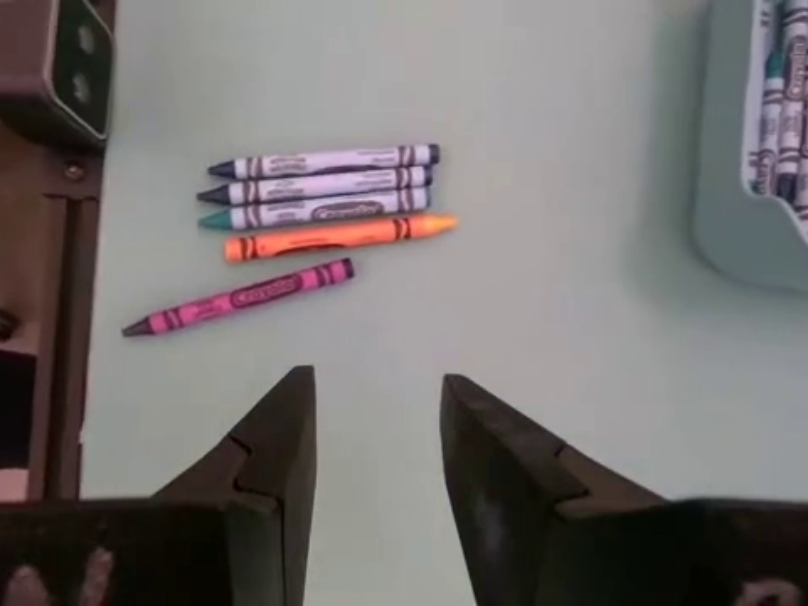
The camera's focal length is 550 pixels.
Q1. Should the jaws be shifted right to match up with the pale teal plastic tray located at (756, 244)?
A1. yes

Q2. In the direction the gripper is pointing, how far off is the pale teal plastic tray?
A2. 3.6 inches

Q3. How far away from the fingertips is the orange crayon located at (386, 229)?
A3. 4.5 inches

